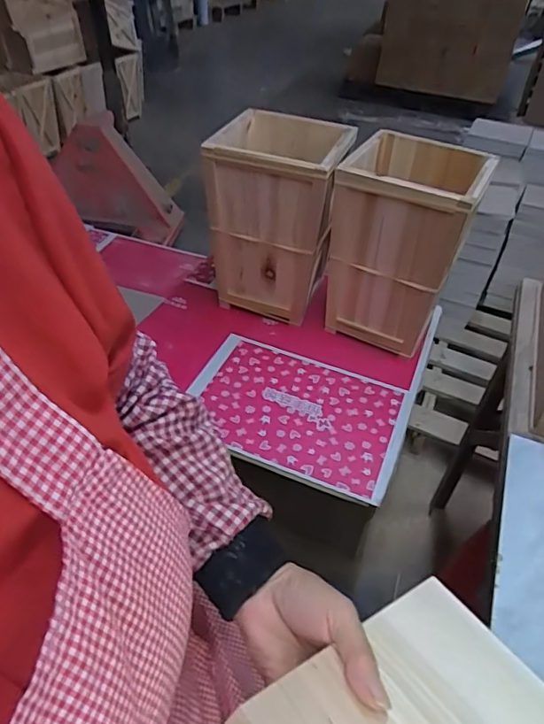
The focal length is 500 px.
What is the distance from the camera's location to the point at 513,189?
1582 millimetres

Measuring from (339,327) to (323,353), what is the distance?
0.266 ft

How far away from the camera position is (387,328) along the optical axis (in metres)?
1.069

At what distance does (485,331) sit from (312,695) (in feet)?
5.253

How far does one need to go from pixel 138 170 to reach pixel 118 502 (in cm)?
214.9

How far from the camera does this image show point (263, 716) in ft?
0.967

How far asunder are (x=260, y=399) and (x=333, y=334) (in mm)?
259

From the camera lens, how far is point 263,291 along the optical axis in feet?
3.666

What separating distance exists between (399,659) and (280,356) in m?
0.770

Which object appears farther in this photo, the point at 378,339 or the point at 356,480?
the point at 378,339

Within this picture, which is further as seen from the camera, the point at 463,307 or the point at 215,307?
the point at 463,307

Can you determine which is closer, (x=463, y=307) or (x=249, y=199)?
(x=249, y=199)

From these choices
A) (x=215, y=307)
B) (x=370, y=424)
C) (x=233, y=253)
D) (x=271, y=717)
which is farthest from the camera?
(x=215, y=307)

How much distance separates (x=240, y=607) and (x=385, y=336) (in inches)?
31.39

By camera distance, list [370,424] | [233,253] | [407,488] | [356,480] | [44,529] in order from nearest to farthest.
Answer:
1. [44,529]
2. [356,480]
3. [370,424]
4. [233,253]
5. [407,488]

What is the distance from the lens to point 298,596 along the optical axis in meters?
0.362

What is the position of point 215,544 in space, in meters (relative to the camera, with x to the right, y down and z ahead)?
(-0.042, 0.136, 0.375)

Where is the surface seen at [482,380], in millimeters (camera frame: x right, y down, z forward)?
(642, 55, 1533)

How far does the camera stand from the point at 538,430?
610 millimetres

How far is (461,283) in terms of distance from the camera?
159.2cm

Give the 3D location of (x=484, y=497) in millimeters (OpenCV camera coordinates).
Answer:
(572, 366, 1353)

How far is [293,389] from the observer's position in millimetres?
1020

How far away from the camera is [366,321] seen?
3.561 ft
